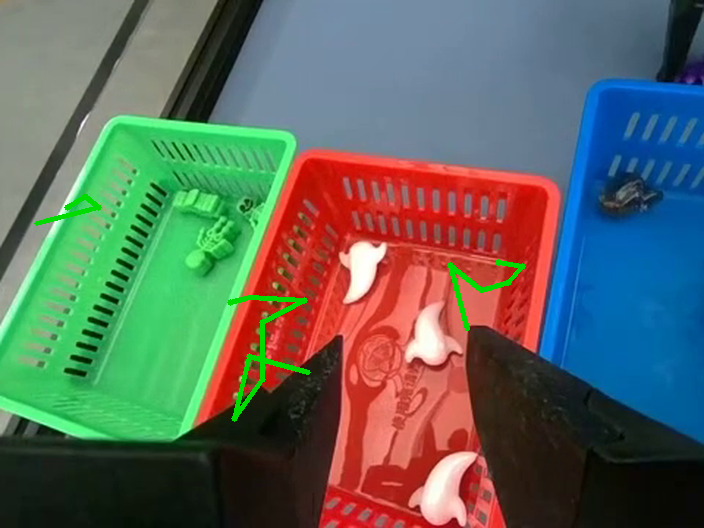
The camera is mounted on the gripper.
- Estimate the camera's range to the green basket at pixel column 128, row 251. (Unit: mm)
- approximately 267 mm
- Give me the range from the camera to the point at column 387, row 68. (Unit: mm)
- approximately 295 mm
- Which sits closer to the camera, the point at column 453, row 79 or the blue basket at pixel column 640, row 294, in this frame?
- the blue basket at pixel column 640, row 294
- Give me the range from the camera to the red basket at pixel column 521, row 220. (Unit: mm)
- approximately 201 mm
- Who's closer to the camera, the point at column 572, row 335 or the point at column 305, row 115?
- the point at column 572, row 335
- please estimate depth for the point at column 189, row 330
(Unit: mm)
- approximately 252 mm
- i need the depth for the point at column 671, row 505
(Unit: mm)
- approximately 45 mm
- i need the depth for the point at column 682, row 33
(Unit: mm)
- approximately 226 mm
